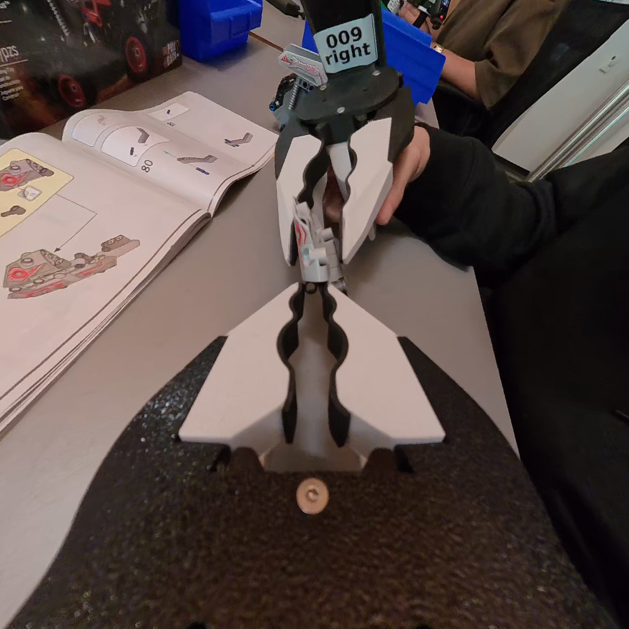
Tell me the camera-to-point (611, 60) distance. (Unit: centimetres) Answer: Somewhere near 243.2 cm.
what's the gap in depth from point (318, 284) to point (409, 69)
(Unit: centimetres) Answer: It's 38.0 cm deeper.
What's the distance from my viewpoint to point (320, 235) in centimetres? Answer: I'd say 14.8 cm.
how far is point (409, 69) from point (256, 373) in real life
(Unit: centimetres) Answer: Around 70.4 cm.
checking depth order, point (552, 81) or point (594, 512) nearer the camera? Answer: Point (594, 512) is closer to the camera.
